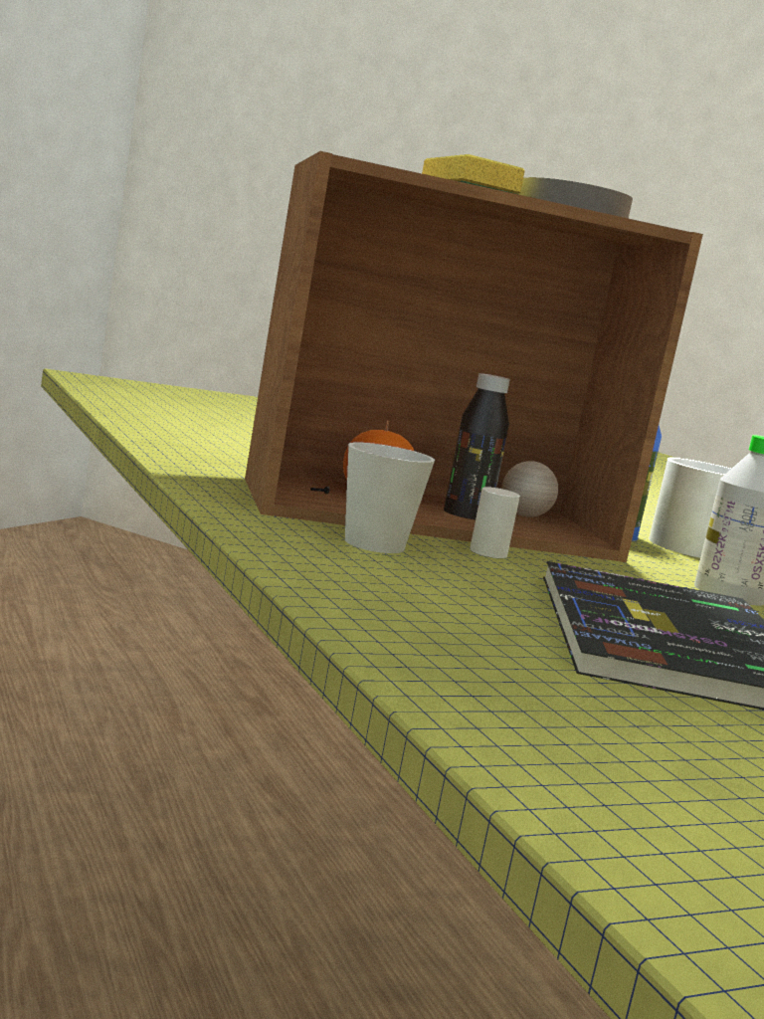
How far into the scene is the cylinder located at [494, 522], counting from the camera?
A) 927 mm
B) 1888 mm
A
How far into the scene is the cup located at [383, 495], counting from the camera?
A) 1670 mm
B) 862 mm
B
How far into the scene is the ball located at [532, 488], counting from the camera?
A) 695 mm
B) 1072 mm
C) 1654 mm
B
